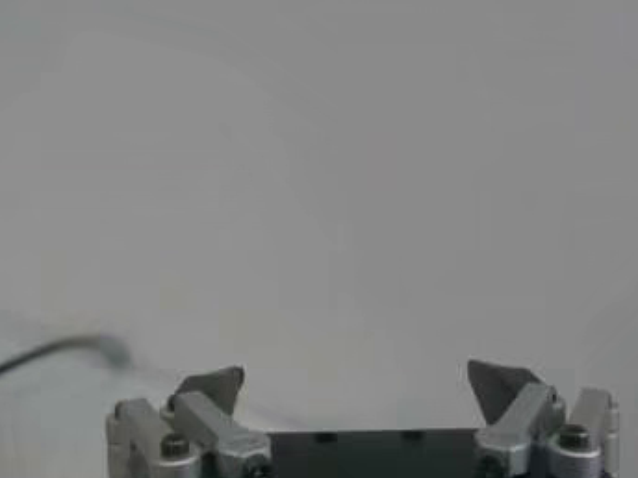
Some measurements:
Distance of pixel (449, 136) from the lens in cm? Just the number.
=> 41.4
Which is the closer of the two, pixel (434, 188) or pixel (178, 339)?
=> pixel (434, 188)
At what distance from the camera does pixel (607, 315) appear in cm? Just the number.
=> 41.7
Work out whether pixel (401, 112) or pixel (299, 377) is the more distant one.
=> pixel (299, 377)
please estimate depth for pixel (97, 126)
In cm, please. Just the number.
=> 48.4
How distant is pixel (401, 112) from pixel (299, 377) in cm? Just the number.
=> 22.6
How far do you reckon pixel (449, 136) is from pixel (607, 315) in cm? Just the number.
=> 16.7
